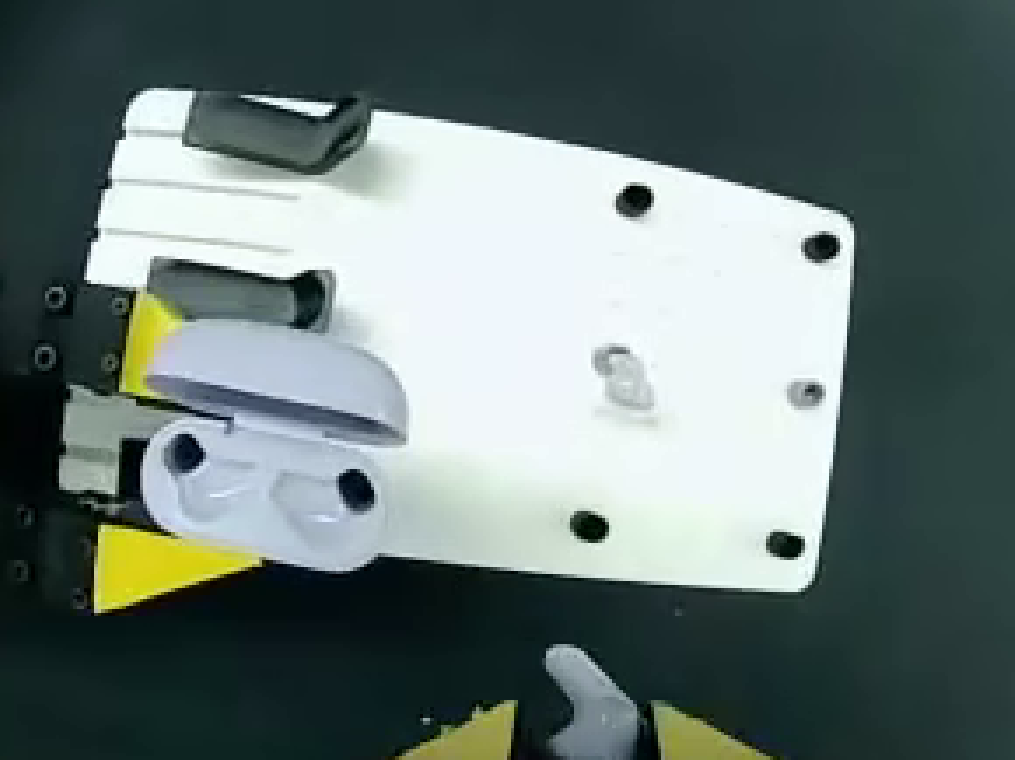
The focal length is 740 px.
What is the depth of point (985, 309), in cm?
32.0
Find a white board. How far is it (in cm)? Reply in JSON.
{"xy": [484, 253], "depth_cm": 25.8}
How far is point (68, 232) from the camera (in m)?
0.226
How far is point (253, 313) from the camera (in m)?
0.215
